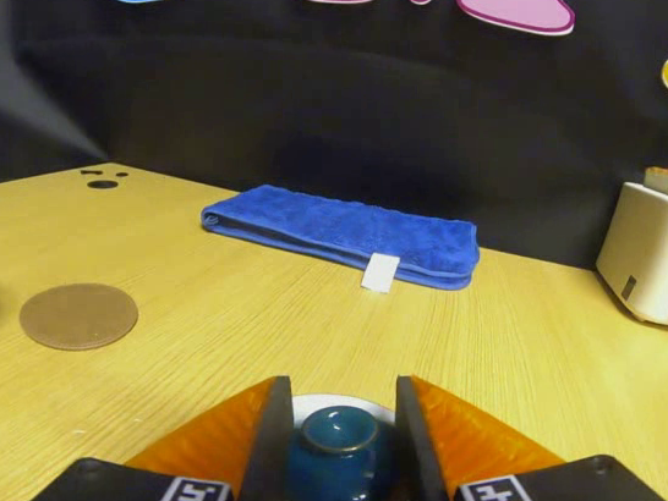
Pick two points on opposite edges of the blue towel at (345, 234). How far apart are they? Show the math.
Physical size ≈ 37.1 cm
Opposite edges: (205, 209), (477, 259)
Apparent size = √((477 − 205)² + (259 − 209)²) = 277 px
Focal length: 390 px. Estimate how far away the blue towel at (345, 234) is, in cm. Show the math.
Distance from the camera = focal length × physical size / apparent size = 390 × 37.1 / 277 = 52.2 cm
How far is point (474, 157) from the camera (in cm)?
54.4
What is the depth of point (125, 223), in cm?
48.3
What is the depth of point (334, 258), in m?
0.465
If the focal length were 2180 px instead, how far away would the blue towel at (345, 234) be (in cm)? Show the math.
Distance from the camera = focal length × physical size / apparent size = 2180 × 37.1 / 277 = 292.0 cm
